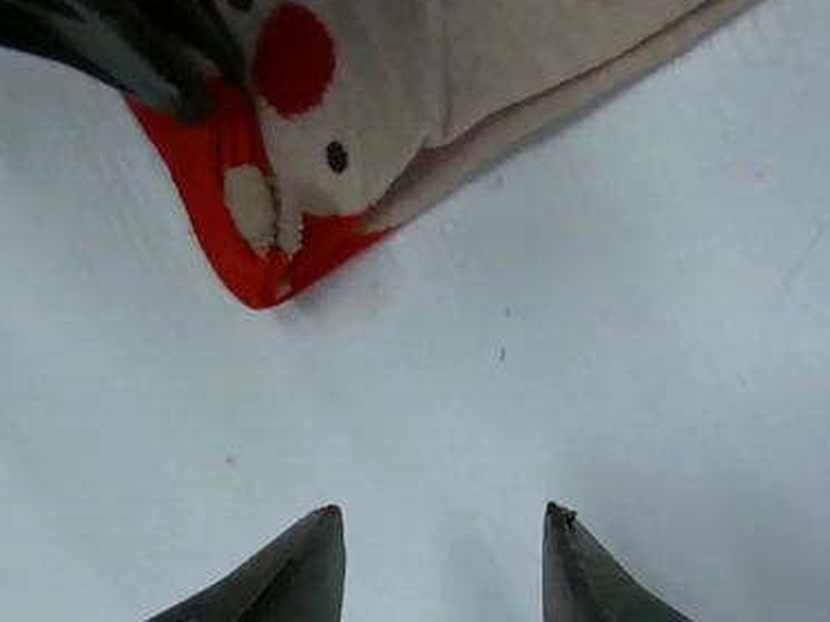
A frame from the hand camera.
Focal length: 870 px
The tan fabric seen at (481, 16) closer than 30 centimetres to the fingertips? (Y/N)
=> Y
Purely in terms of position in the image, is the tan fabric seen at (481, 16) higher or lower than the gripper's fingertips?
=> higher
